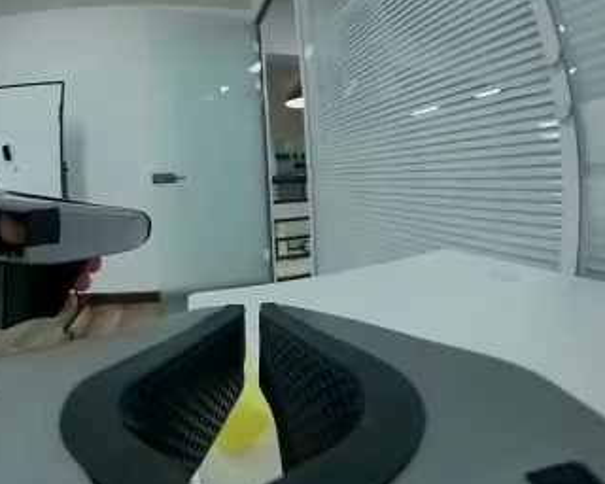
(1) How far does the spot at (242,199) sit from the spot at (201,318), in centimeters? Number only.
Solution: 208.1
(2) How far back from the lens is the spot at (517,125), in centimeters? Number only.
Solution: 48.6
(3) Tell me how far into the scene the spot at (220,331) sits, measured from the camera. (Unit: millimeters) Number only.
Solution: 98
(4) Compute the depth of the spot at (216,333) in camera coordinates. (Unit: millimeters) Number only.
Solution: 96
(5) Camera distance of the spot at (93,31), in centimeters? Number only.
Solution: 141.5
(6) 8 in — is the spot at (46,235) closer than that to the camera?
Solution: yep
